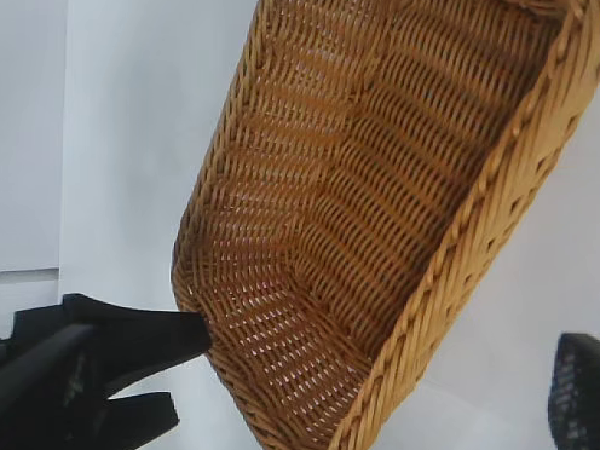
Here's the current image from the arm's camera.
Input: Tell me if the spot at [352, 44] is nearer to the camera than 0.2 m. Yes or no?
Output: No.
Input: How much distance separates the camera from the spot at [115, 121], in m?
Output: 0.668 m.
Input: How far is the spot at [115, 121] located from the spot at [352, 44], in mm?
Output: 372 mm.
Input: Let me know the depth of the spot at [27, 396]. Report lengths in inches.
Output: 3.7 in.
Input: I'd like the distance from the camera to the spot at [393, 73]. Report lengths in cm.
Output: 37.1 cm.
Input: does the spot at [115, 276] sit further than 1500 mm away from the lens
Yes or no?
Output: No.
